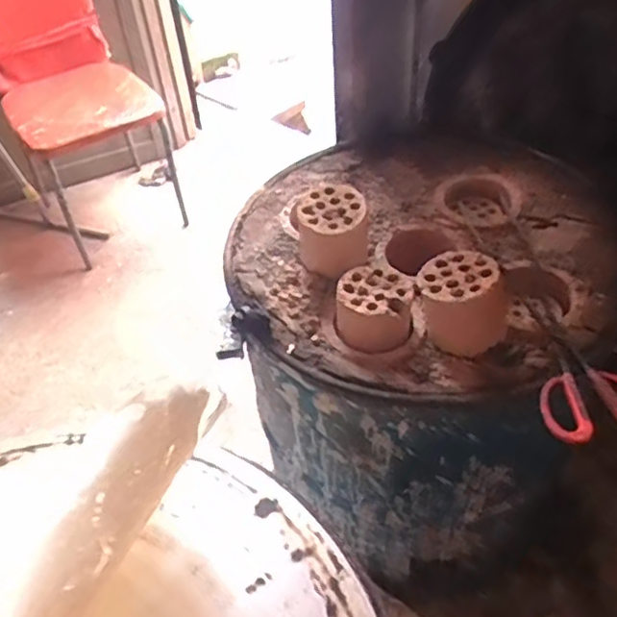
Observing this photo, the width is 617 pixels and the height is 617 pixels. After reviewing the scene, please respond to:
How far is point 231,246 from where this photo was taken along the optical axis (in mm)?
979

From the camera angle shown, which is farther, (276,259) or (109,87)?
(109,87)

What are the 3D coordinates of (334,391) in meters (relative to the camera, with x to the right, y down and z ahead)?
(0.033, 0.102, 0.786)

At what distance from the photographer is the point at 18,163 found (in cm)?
204.5

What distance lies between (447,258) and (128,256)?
146.2 centimetres

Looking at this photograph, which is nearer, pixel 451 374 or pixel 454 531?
pixel 451 374

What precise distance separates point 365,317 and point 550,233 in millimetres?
387

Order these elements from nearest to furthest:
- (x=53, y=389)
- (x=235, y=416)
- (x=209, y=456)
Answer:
(x=209, y=456)
(x=235, y=416)
(x=53, y=389)

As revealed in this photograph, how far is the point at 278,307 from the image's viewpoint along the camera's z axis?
2.912 ft

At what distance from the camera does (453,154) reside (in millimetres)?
1215

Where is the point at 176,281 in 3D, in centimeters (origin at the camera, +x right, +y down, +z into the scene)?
(-40.8, -8.5, 197.3)

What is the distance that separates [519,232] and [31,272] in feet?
5.412

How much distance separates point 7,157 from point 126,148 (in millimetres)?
458

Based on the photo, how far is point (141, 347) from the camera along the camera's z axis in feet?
5.872

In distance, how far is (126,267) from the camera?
202.0 centimetres

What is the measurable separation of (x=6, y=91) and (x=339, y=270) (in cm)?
147.7

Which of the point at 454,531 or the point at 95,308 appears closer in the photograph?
the point at 454,531

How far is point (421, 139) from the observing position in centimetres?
124.6

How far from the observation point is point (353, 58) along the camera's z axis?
1.178 m

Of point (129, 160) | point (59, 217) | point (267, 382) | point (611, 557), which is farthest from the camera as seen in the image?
point (129, 160)

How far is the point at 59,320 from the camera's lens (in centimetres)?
184.2

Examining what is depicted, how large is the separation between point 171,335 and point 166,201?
0.628 metres

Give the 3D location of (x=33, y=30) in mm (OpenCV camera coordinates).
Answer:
(-800, -808, 1855)
